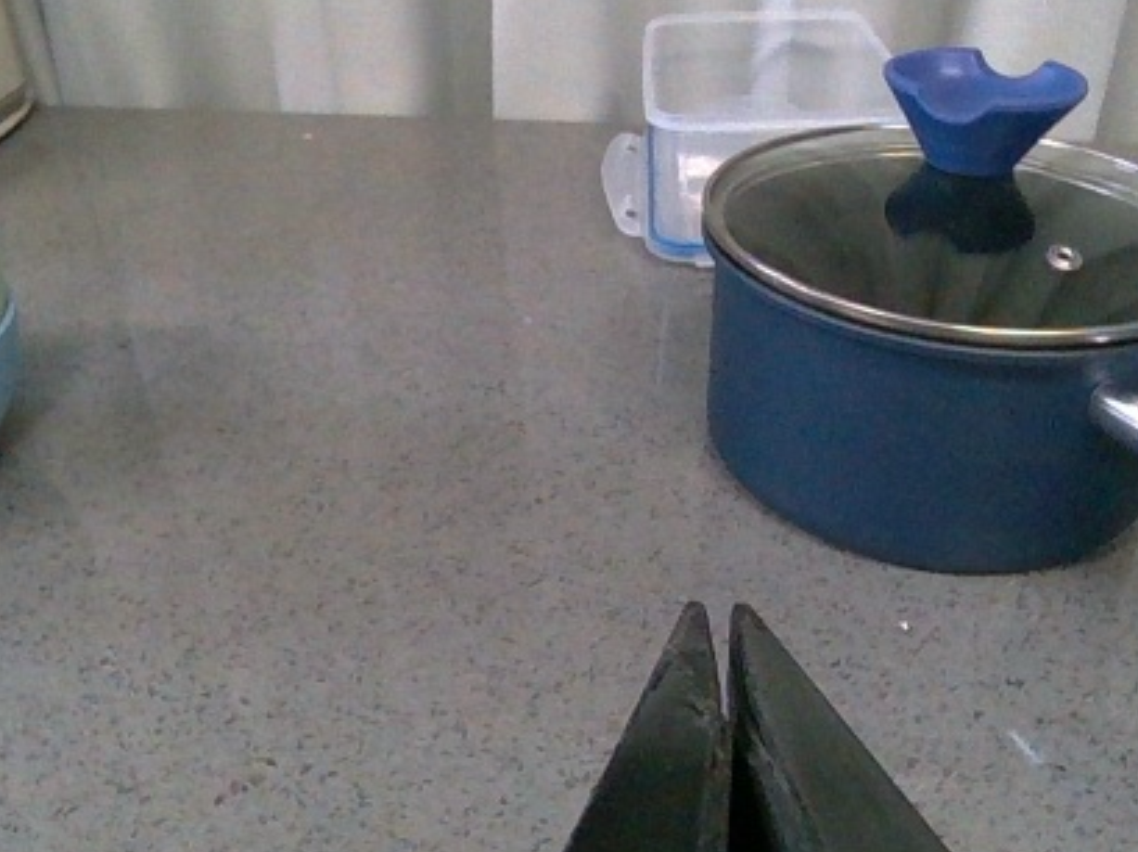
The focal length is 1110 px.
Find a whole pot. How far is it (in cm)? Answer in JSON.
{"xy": [969, 410], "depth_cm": 30.6}
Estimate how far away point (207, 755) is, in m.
0.283
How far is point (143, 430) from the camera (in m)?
0.414
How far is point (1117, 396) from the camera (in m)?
0.299
